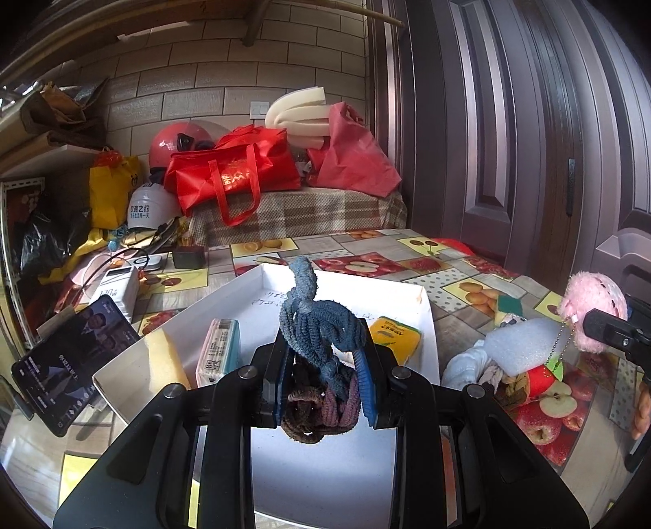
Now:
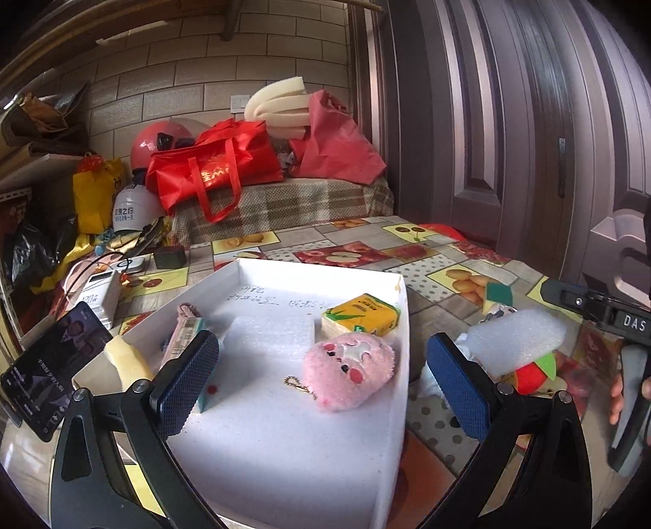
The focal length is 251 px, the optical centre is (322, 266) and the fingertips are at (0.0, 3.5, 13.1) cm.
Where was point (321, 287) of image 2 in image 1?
[346, 295]
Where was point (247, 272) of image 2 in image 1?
[270, 278]
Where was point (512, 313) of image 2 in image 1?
[523, 322]
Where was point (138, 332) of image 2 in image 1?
[167, 329]
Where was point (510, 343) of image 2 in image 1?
[523, 346]
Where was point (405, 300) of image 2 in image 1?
[428, 309]
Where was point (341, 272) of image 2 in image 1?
[365, 281]
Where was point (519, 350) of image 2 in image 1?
[531, 352]
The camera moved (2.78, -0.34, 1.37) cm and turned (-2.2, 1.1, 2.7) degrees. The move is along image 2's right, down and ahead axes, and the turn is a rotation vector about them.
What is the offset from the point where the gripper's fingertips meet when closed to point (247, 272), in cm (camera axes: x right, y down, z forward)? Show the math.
In image 1: (270, 278)
Lens distortion: too large to triangulate
Estimated depth ≈ 37.0 cm
Right of the camera ≈ -11.3 cm
Down from the camera ≈ 0.9 cm
Offset = (right, down, depth) − fingertips = (-11.3, 0.9, 37.0) − (0.0, 3.5, 13.1) = (-11.3, -2.6, 23.9) cm
Would the fingertips close on that exact spot? no
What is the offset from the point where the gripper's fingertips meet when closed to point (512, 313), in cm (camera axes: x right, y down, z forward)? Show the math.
In image 1: (523, 322)
Lens distortion: too large to triangulate
Estimated depth ≈ 17.2 cm
Right of the camera ≈ 16.8 cm
Down from the camera ≈ 4.2 cm
Offset = (right, down, depth) − fingertips = (16.8, 4.2, 17.2) − (0.0, 3.5, 13.1) = (16.8, 0.7, 4.1) cm
Would the fingertips close on that exact spot? no
